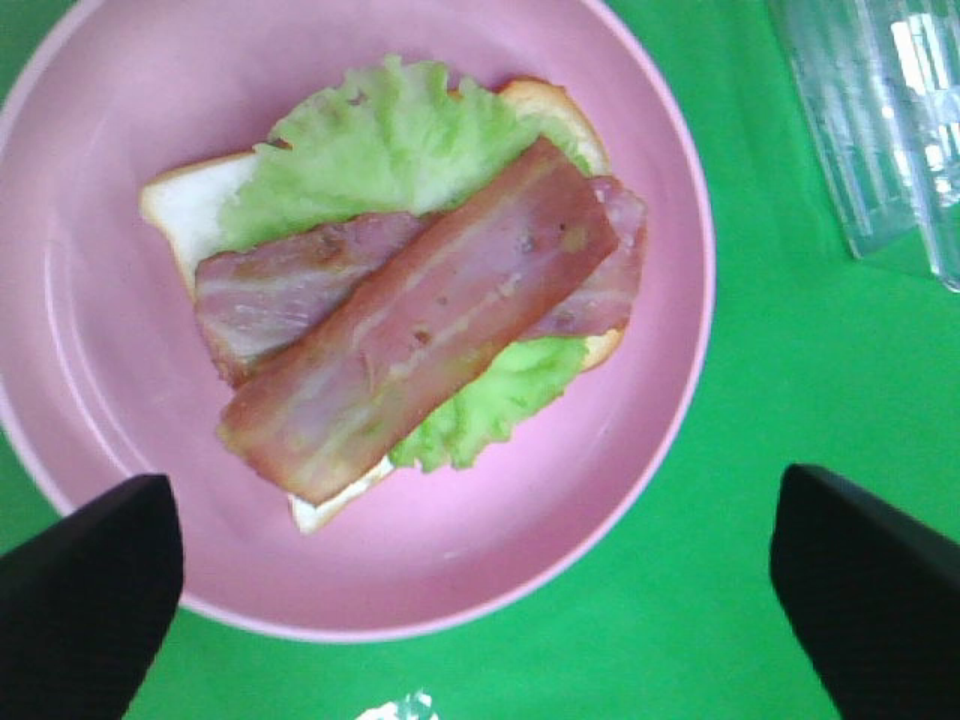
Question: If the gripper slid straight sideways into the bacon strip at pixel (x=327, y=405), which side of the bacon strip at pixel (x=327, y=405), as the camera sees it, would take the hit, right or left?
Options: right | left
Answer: right

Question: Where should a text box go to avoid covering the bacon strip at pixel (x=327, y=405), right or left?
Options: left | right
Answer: right

